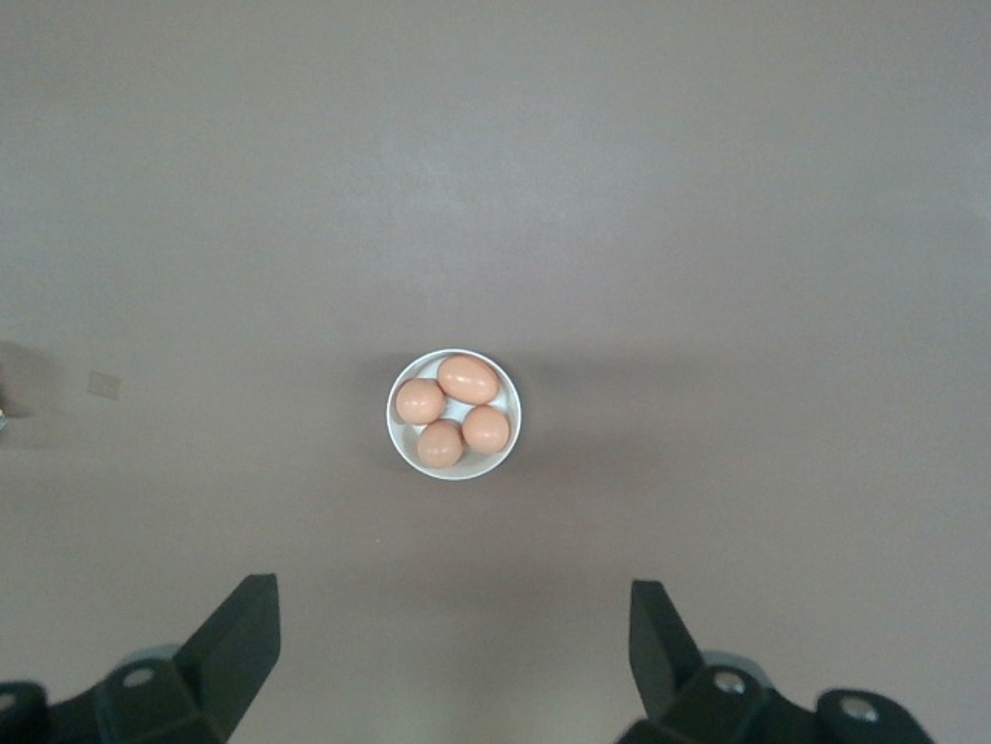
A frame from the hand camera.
Ignoring sideways offset, the white bowl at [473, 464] is ahead of the fingertips along the gripper's axis by 385 millimetres.
The egg at [466, 378] sits 370 millimetres from the gripper's fingertips.
